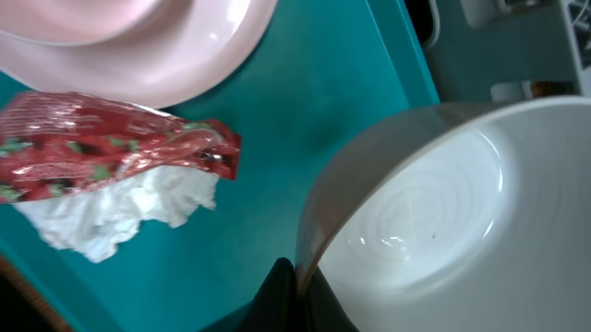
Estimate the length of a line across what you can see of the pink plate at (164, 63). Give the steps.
Physical size ≈ 13.4 cm
Edges: (23, 83), (261, 34)
Size in the image = √((261 − 23)² + (83 − 34)²) = 243 px
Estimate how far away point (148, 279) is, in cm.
22.4
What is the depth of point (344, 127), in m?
0.22
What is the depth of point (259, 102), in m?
0.21
